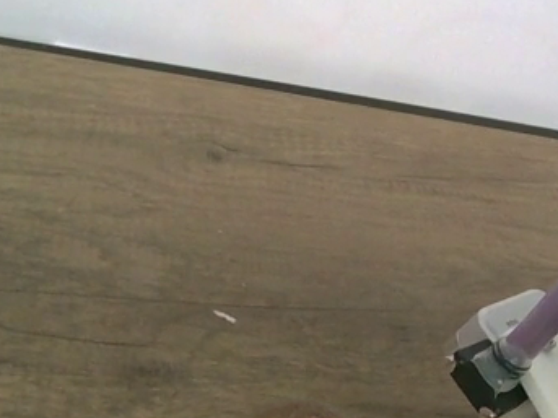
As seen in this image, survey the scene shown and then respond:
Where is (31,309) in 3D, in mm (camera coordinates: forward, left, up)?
(372, 145, -59)

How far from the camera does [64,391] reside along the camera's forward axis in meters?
0.34

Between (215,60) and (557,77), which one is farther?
(557,77)

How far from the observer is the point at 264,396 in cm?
37.1

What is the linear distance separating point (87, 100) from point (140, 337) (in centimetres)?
21.3

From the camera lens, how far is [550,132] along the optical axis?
67.5cm

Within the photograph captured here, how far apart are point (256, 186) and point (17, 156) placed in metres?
0.17

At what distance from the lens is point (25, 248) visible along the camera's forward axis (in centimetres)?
39.9

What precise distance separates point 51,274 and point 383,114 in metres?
0.33

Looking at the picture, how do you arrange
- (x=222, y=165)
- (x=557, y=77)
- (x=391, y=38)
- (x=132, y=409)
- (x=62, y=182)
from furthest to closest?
1. (x=557, y=77)
2. (x=391, y=38)
3. (x=222, y=165)
4. (x=62, y=182)
5. (x=132, y=409)

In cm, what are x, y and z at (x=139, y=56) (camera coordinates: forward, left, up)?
(57.8, 12.3, 13.4)

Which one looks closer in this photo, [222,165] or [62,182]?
[62,182]

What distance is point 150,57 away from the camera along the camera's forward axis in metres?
0.58

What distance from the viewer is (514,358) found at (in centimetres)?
17.6

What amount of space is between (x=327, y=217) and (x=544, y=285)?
18.1cm

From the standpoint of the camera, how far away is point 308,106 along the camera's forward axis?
568mm

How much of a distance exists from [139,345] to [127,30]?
300 mm

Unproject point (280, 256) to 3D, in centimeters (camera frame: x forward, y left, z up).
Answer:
(44.7, -0.1, -3.4)

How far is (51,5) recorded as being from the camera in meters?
0.54

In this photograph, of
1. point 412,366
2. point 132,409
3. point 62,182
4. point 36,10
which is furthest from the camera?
point 36,10

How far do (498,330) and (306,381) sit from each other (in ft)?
0.69

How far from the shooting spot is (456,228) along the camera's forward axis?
512 millimetres
